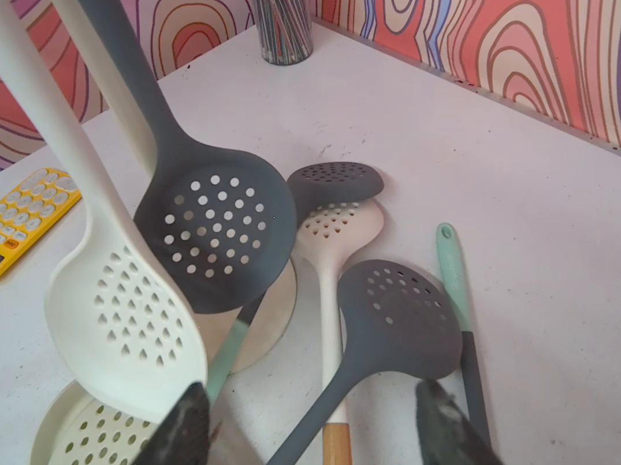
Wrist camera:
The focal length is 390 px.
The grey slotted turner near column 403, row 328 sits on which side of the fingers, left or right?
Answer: Right.
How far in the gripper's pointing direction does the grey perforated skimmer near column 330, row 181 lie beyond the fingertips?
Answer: Roughly 276mm.
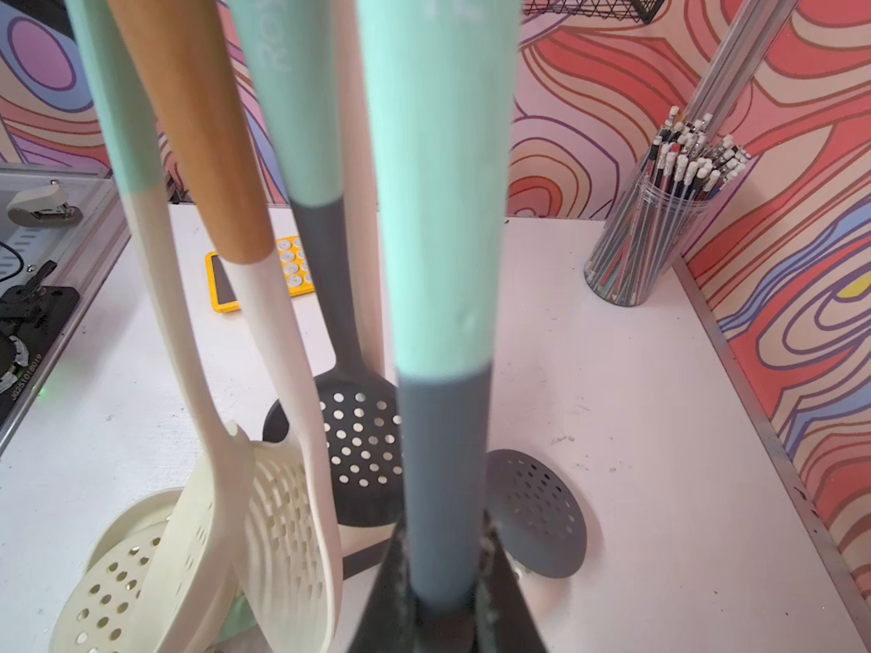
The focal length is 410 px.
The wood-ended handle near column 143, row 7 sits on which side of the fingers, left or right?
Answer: Left.
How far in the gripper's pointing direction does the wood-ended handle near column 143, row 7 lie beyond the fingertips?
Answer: Roughly 28mm.
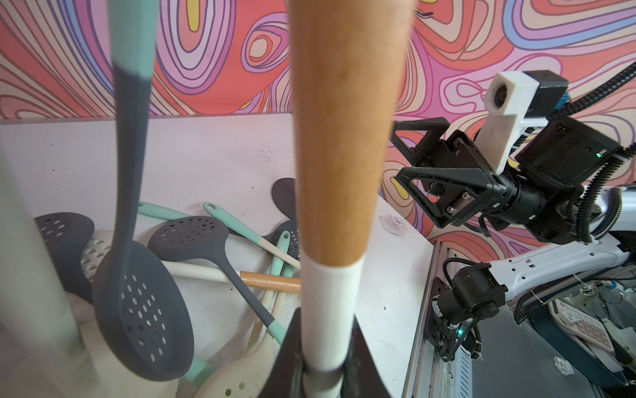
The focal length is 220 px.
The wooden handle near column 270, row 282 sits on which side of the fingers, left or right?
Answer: Left.
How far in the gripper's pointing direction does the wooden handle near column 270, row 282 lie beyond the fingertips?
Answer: Roughly 176mm.
